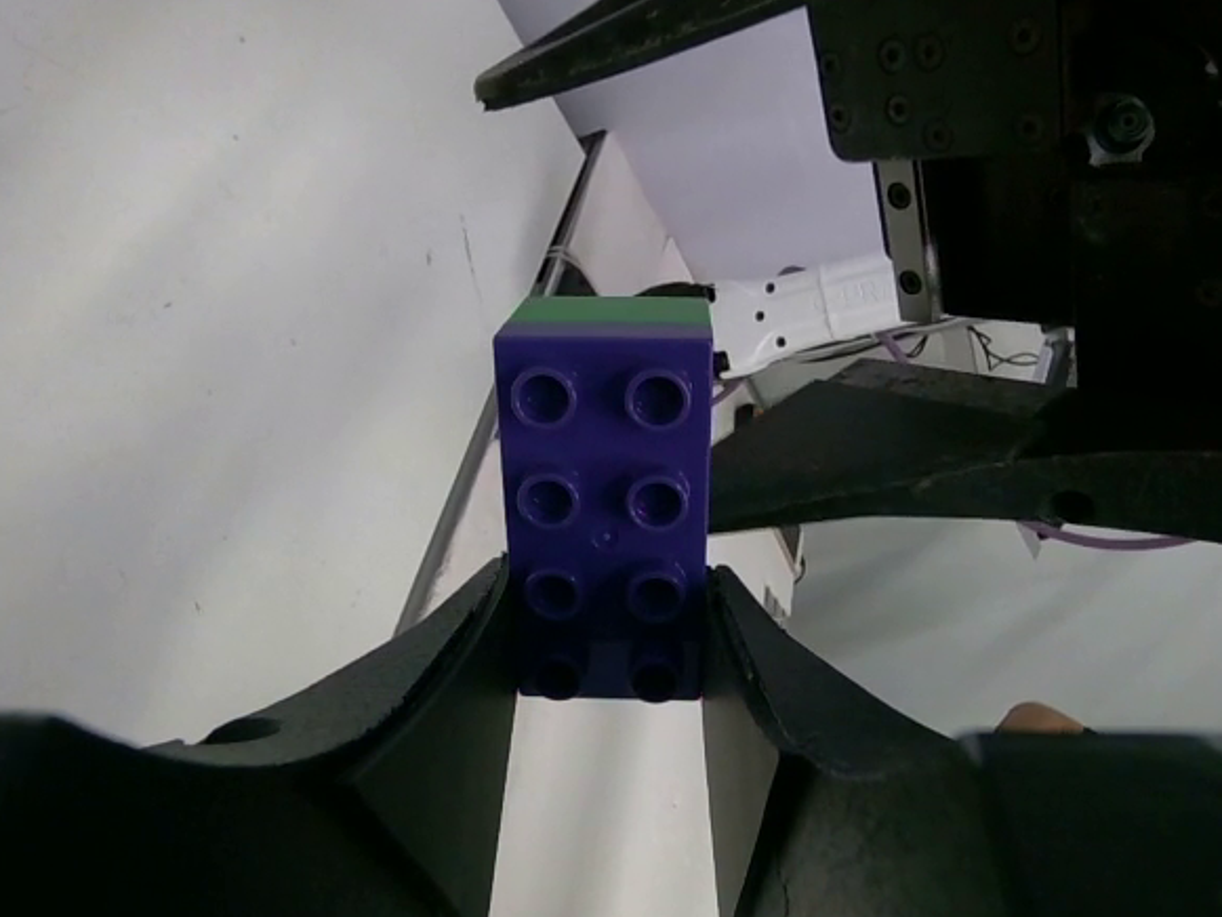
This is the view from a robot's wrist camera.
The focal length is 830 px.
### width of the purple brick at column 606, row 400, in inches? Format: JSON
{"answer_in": 1.2}

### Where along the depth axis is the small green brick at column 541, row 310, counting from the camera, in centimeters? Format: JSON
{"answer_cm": 12.9}

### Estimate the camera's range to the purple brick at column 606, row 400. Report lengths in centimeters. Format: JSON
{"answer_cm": 11.8}

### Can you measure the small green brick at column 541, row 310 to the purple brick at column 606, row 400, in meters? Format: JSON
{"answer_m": 0.021}

